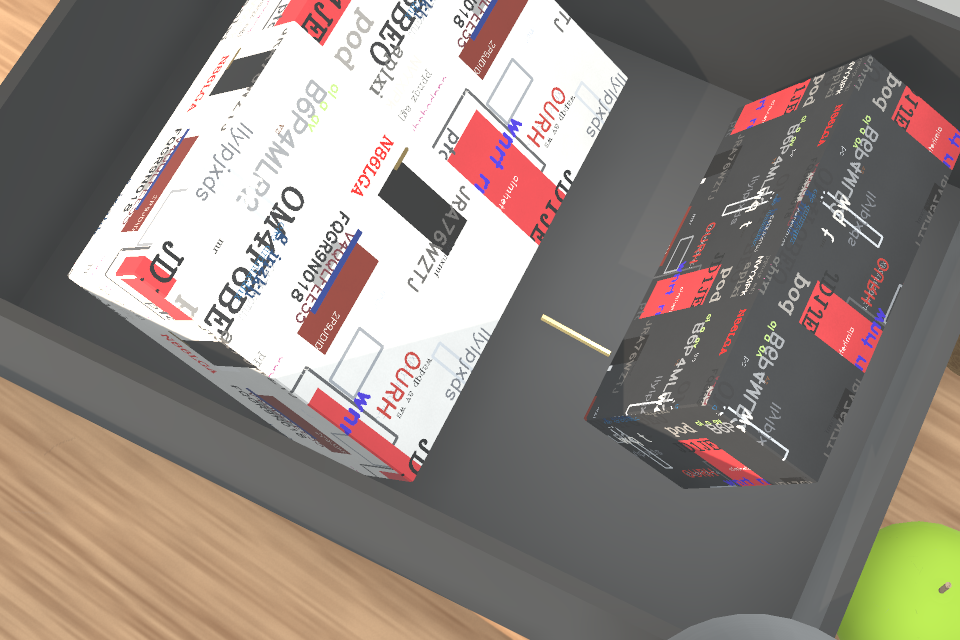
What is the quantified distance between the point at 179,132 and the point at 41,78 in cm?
7.6

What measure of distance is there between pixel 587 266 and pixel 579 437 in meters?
0.087

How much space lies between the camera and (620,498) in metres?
0.709

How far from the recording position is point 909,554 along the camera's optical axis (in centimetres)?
63.8

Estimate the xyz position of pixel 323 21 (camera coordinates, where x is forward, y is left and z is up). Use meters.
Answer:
(0.636, 0.064, 0.122)

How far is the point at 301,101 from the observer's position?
0.629 metres

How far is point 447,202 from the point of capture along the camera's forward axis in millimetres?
675

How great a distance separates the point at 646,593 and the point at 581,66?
242 millimetres

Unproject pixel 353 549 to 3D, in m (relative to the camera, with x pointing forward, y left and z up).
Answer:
(0.697, 0.057, -0.103)

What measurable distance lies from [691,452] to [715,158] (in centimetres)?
15.4

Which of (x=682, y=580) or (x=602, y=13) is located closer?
(x=682, y=580)

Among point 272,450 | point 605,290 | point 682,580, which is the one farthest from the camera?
point 605,290

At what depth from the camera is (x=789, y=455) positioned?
2.040 ft

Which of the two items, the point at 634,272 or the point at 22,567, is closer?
the point at 22,567

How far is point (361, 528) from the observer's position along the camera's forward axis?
64.8cm

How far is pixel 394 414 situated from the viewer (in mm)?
658

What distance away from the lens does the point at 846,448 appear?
718 millimetres
